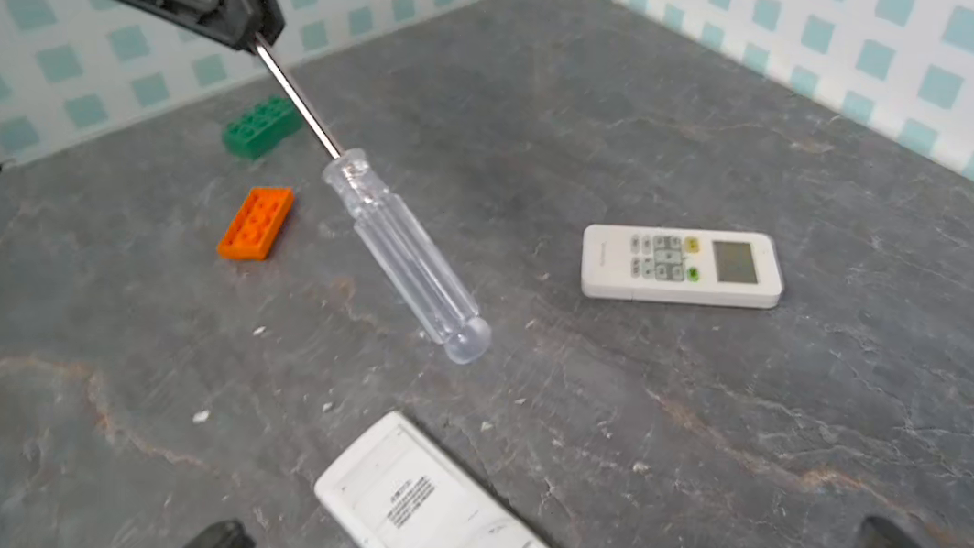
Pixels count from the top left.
Actual length of the remote at (642, 262), please. Reply in plain English. Answer: Measured end to end, the remote at (642, 262) is approximately 13.1 centimetres.
Could you estimate how far the remote at (642, 262) is from the camera? Reply in plain English. Answer: The estimated depth of the remote at (642, 262) from the camera is 41.8 centimetres.
